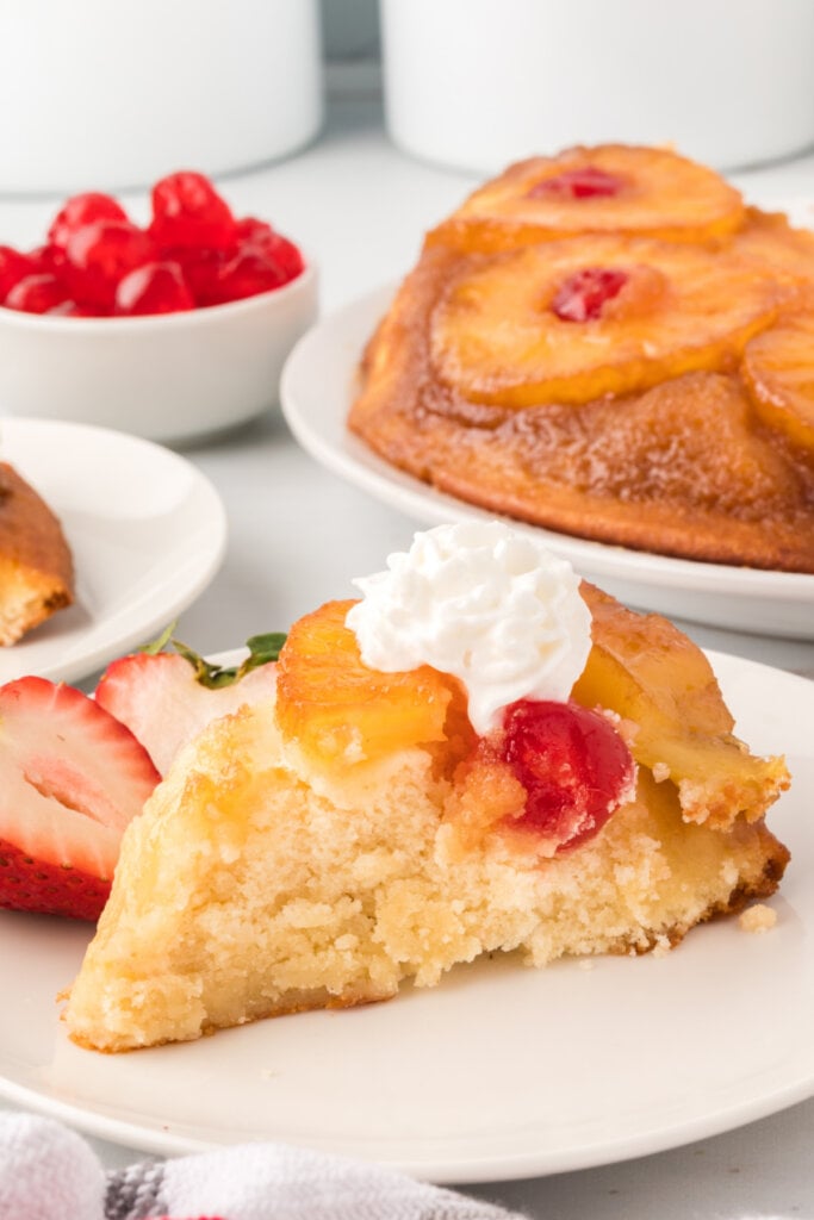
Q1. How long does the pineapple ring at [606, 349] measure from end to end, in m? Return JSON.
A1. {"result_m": 0.08}

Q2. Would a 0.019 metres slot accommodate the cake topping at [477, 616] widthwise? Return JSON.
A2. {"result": false}

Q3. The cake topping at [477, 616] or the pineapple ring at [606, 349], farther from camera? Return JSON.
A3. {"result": "pineapple ring"}

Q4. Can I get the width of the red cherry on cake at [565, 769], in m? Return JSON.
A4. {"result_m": 0.02}

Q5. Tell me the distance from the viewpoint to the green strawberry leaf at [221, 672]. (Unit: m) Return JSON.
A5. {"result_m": 0.50}

